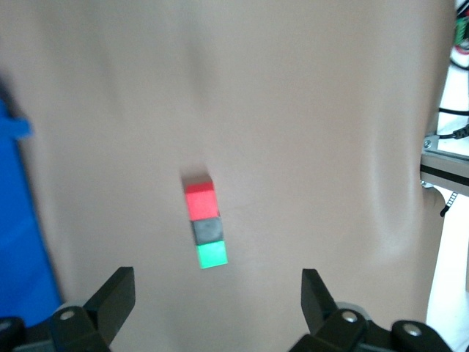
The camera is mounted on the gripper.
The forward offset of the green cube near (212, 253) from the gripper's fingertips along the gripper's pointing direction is 231 millimetres.
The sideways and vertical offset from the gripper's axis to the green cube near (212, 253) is 24 millimetres left and 63 millimetres down.
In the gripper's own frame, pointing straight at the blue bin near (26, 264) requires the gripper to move down.
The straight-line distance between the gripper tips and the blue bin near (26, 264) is 271 millimetres.
